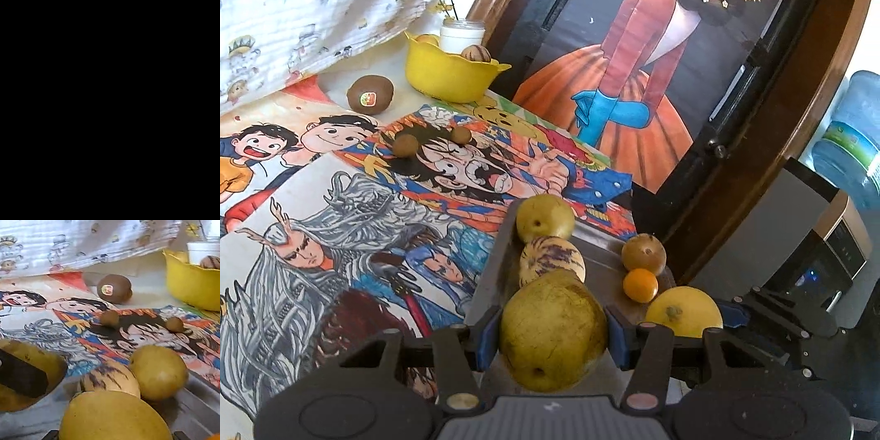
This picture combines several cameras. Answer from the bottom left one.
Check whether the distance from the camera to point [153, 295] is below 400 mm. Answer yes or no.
No

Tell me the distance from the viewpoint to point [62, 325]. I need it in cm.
~41.6 cm

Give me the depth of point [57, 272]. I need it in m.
~0.575 m

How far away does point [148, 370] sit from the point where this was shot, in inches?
~10.6 in

